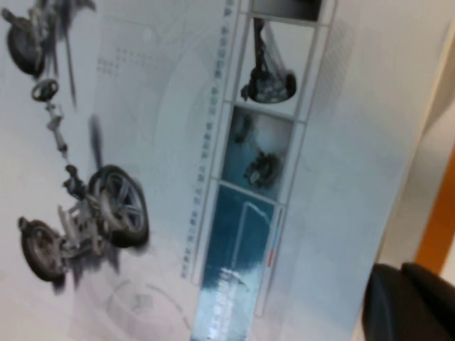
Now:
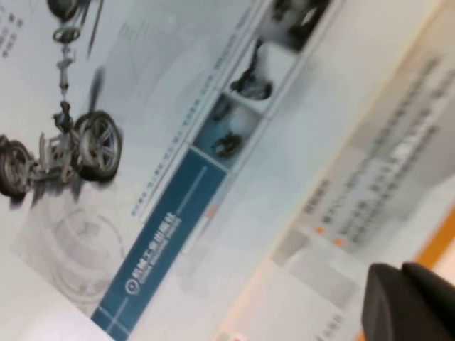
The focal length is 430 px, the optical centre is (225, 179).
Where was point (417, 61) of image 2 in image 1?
out of view
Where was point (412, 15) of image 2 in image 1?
out of view
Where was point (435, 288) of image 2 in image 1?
on the gripper
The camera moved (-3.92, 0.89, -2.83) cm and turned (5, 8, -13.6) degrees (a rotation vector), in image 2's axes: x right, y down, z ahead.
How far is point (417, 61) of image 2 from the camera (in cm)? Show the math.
Same point in image 1: out of view, so can't triangulate
Depth ≈ 16.9 cm
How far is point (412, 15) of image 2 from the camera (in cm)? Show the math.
Same point in image 1: out of view, so can't triangulate
Depth ≈ 16.9 cm
